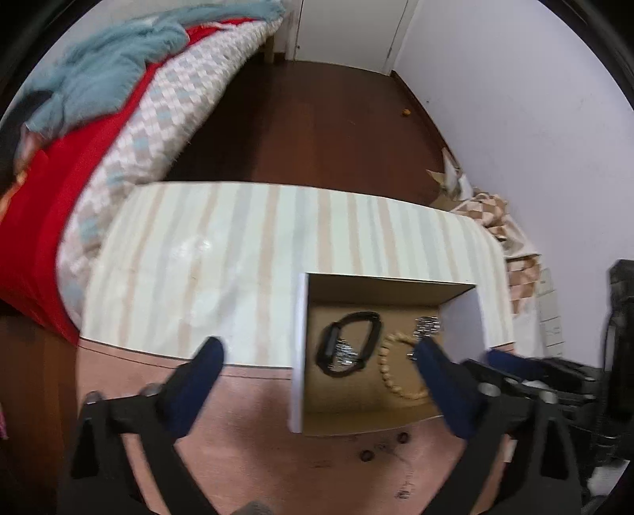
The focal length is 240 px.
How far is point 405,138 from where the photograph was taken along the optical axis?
46.63 inches

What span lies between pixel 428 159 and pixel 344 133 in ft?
1.598

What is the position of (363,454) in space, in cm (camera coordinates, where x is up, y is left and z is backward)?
(-19.0, -4.5, -19.3)

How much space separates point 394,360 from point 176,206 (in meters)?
0.323

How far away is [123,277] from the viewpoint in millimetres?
221

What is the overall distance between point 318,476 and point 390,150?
1.291 m

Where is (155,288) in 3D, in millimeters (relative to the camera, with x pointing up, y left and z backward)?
(-21, 182, -226)

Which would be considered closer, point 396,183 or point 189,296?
point 189,296

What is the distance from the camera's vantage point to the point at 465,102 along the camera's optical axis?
0.886 metres

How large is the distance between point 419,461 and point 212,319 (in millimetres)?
279

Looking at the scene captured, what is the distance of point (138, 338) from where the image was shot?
0.658ft

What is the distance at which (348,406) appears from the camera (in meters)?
0.214

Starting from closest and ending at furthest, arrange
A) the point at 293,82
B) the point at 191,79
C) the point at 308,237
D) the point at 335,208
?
the point at 308,237
the point at 335,208
the point at 191,79
the point at 293,82

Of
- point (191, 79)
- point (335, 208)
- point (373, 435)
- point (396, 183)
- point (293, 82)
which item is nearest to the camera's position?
point (373, 435)

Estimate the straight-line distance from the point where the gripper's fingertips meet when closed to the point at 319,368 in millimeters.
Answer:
113

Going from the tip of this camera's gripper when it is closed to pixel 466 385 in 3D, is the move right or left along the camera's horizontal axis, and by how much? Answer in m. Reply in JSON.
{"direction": "right", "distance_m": 0.055}

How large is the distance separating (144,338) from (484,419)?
0.925 ft

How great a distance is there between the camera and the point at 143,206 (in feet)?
0.860

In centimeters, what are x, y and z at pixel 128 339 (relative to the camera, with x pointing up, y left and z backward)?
(-7.6, 20.7, -19.7)

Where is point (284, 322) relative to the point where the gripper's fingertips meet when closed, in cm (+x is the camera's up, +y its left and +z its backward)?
(-1.9, 3.4, -10.8)

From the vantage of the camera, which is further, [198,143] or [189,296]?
[198,143]

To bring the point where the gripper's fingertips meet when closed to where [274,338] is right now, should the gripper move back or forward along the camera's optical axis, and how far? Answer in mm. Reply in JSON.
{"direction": "forward", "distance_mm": 101}

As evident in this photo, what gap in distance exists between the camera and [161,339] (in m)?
0.207

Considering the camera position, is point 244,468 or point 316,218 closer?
point 244,468

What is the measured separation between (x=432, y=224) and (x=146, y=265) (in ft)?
1.263

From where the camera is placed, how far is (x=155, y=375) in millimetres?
190

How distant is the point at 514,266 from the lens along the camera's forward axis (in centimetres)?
59.7
